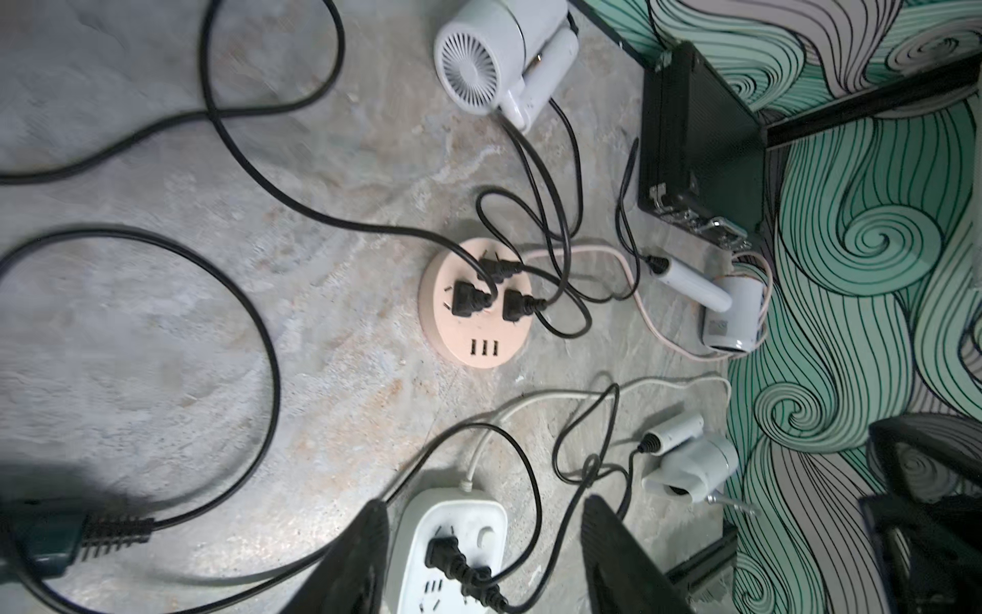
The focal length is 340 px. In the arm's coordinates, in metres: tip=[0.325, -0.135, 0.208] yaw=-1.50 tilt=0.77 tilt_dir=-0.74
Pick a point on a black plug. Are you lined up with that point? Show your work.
Black plug: pixel (472, 301)
Spot straight below the gripper: (333, 393)
Offset right in the picture: about 0.090 m
Offset up in the picture: about 0.065 m
Picture right, in the arm's axes = (cos(yaw), sin(yaw)) = (cos(-1.50), sin(-1.50)) = (0.071, -0.997)
Picture up, in the arm's axes = (-sin(yaw), cos(yaw)) = (0.997, 0.071)
Move = offset right * picture right + offset up * picture up = 0.090 * (0.071, -0.997) + 0.065 * (0.997, 0.071) = (0.071, -0.085) m
Goal = tip + move = (0.325, -0.135) + (0.071, -0.085) = (0.396, -0.220) m
Length of the move = sqrt(0.071^2 + (-0.085)^2) = 0.111 m
Lined up (within 0.02 m)? 0.111 >= 0.02, so no
